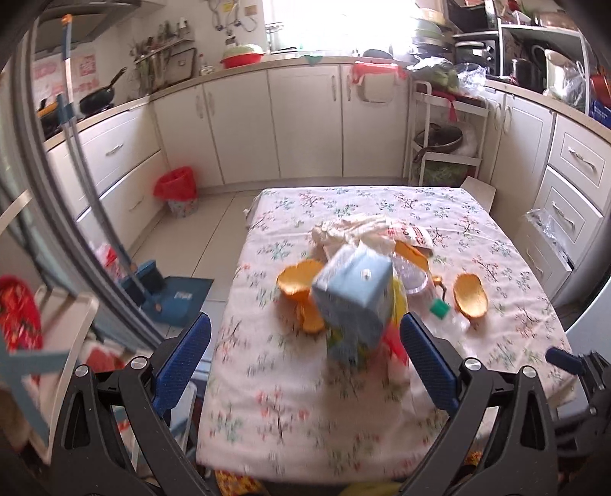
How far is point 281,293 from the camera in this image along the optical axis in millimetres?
298

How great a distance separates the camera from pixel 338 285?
0.147 m

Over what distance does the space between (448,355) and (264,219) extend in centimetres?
38.4

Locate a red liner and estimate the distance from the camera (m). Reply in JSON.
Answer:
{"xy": [178, 187], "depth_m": 1.160}

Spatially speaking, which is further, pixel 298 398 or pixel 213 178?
pixel 213 178

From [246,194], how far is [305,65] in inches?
33.50

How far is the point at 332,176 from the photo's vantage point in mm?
1338

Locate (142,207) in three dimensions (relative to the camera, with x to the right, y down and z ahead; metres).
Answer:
(-0.908, -0.227, 1.082)

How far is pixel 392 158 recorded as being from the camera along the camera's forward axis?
3.990 feet

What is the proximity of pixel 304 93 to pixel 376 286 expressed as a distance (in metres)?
1.200

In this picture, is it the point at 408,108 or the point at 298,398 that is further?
the point at 408,108

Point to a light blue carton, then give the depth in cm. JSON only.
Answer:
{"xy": [353, 296], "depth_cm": 13.9}

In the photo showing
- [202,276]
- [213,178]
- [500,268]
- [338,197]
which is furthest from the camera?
[213,178]

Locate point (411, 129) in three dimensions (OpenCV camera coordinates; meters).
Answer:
(0.588, -0.651, 1.071)

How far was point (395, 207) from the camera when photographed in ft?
1.424

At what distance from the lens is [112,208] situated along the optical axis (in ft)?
2.815

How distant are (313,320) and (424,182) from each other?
3.584ft

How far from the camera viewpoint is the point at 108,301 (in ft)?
1.294

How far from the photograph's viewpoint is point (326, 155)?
1.254 metres
